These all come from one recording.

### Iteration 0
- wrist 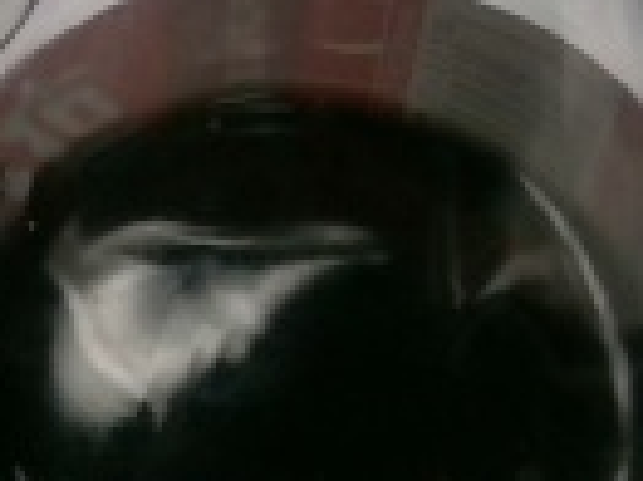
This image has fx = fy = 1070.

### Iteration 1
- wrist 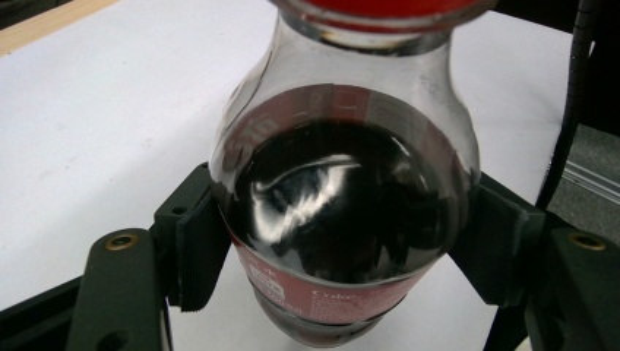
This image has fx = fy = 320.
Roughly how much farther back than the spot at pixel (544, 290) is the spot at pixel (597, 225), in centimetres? 81.7
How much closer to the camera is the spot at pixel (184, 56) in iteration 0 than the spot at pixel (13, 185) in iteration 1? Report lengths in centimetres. 17.0
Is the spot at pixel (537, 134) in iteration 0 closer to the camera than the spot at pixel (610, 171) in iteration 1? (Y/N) Y
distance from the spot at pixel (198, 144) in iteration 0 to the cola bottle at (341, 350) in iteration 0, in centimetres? 1.6
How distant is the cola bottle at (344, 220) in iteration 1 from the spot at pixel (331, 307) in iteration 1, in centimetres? 2.6
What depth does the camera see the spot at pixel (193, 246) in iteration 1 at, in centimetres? 7.8
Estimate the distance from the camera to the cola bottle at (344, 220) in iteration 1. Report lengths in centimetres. 6.7
